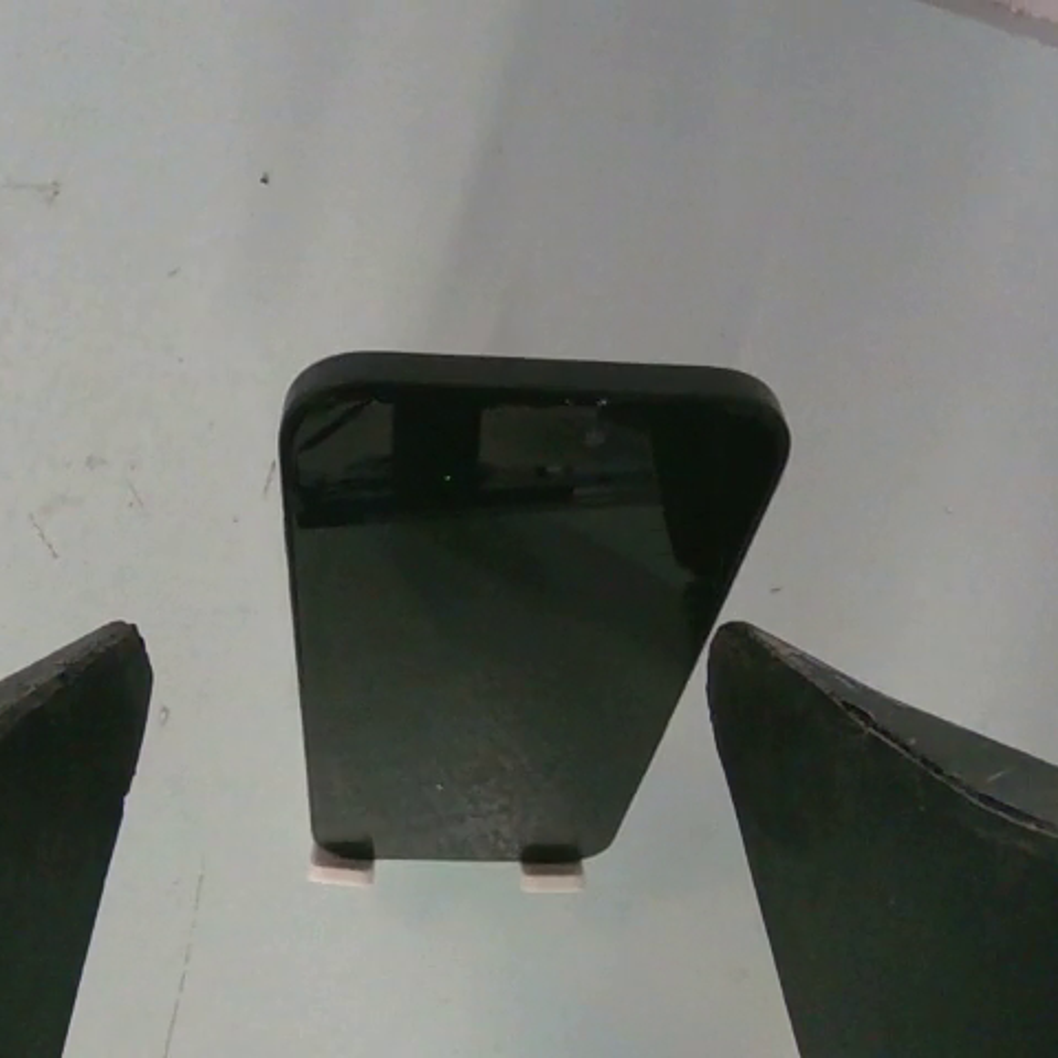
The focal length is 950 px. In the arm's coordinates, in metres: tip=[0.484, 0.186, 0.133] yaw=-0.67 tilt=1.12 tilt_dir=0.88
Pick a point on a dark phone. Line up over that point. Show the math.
Dark phone: at (525, 497)
Where the gripper would land: (420, 652)
Offset right in the picture ≈ 0.014 m
Offset up in the picture ≈ 0.019 m
Picture right, in the arm's axes = (cos(yaw), sin(yaw)) = (cos(-0.67), sin(-0.67)) = (0.784, -0.621)
Picture up, in the arm's axes = (-sin(yaw), cos(yaw)) = (0.621, 0.784)
Move = offset right × picture right + offset up × picture up = 0.014 × (0.784, -0.621) + 0.019 × (0.621, 0.784) = (0.023, 0.006) m
Goal = tip + move = (0.484, 0.186) + (0.023, 0.006) = (0.507, 0.192) m
Distance to move = √(0.023² + 0.006²) = 0.024 m
Lined up before the move (within 0.02 m)? 0.024 ≥ 0.02, so no
